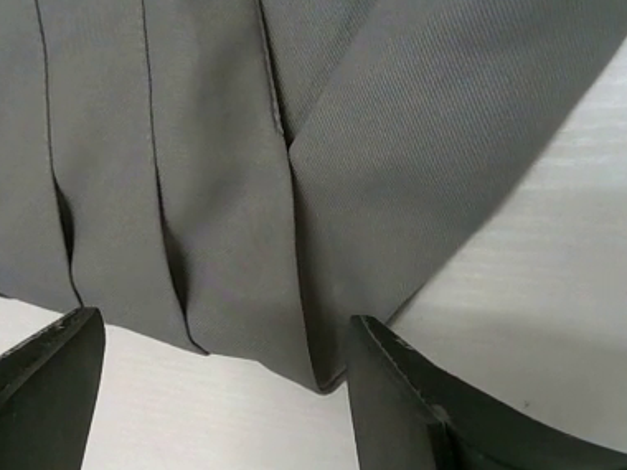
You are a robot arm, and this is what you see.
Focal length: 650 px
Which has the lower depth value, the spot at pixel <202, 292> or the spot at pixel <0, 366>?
the spot at pixel <0, 366>
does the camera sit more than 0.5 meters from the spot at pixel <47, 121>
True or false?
false
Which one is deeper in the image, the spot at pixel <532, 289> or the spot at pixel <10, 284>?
the spot at pixel <10, 284>
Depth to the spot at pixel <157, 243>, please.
approximately 0.233 meters
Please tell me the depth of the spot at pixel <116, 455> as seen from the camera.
approximately 0.282 meters
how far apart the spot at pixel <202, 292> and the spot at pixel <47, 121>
approximately 0.090 meters
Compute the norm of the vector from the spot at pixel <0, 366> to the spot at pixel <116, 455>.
approximately 0.200 meters
